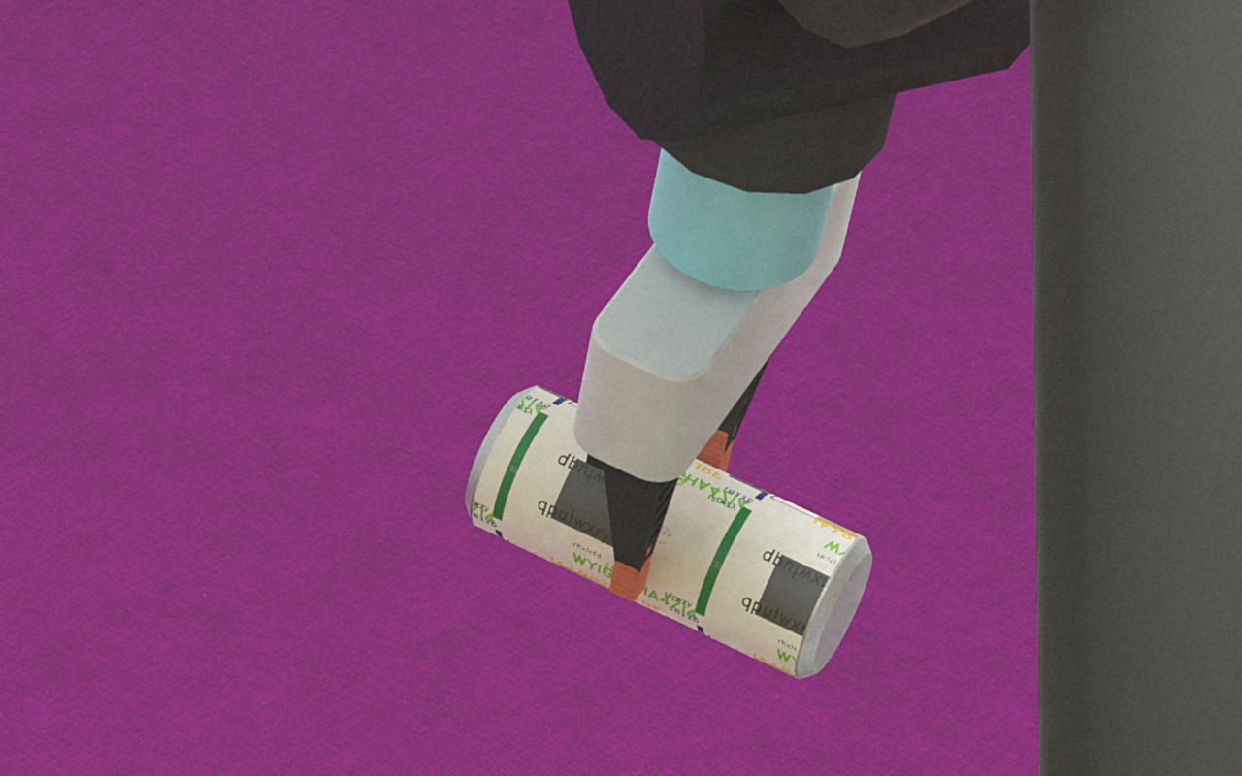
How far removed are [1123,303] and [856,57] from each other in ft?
0.69

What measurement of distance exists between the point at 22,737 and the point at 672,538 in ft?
5.96

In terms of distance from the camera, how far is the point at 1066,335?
129.0cm

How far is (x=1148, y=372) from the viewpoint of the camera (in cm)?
127.6

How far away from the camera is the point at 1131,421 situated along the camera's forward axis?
4.212ft

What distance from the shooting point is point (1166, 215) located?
1257 millimetres

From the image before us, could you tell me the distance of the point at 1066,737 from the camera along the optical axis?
1341mm

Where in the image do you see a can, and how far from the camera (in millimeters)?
(703, 548), 1651 millimeters

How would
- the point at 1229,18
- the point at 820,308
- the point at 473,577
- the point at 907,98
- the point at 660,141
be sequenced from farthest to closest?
1. the point at 907,98
2. the point at 820,308
3. the point at 473,577
4. the point at 660,141
5. the point at 1229,18

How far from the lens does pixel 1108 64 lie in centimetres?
124.7

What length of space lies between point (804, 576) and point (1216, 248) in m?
0.41

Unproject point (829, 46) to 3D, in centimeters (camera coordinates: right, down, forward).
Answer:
(6.2, -10.1, 145.1)

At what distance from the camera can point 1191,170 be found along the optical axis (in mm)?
1250

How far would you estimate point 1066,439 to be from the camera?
4.274ft

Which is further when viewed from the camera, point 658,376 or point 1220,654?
point 658,376

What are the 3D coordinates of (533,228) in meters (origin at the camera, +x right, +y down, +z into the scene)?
(-0.072, -0.131, 4.024)

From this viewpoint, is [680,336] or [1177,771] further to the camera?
[680,336]

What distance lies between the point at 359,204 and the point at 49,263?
10.51 inches
